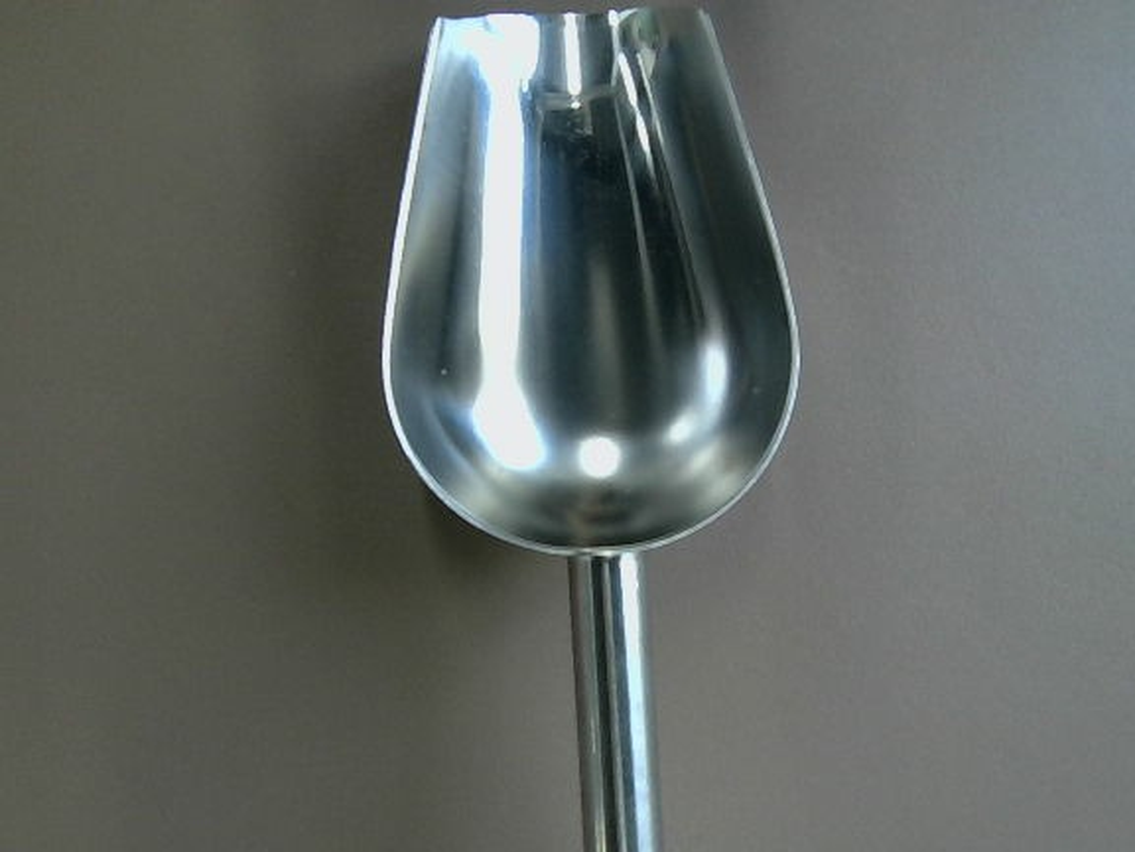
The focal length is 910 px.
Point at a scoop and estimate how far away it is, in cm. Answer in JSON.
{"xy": [588, 363], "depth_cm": 23.3}
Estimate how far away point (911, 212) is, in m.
0.254
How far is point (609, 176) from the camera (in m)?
0.237
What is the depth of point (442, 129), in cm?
22.4
